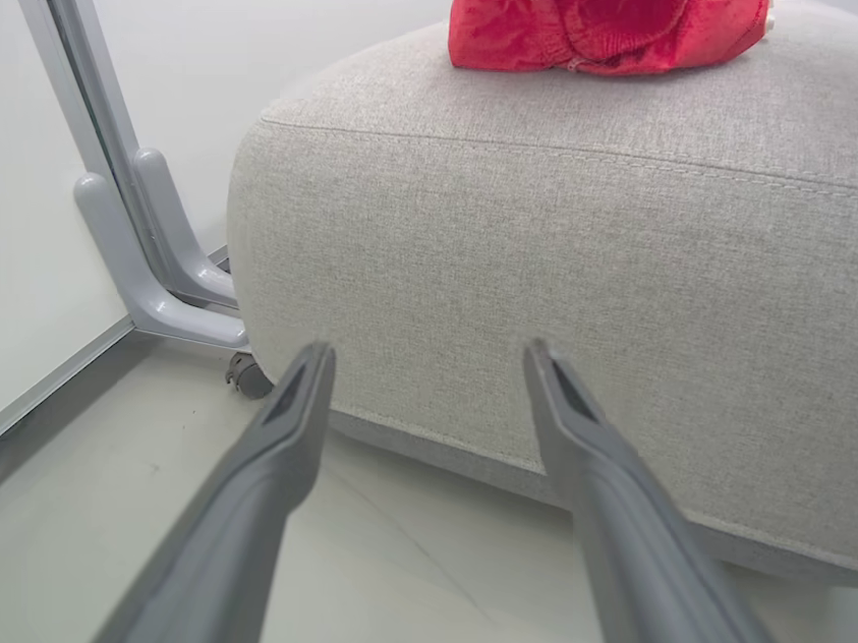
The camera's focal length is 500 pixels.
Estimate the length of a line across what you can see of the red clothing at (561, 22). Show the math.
Physical size ~ 17.6 cm
Opposite edges: (450, 22), (766, 22)
Apparent size = 766 - 450 = 316 px
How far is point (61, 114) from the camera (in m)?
0.454
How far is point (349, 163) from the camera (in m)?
0.292
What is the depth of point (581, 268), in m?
0.255
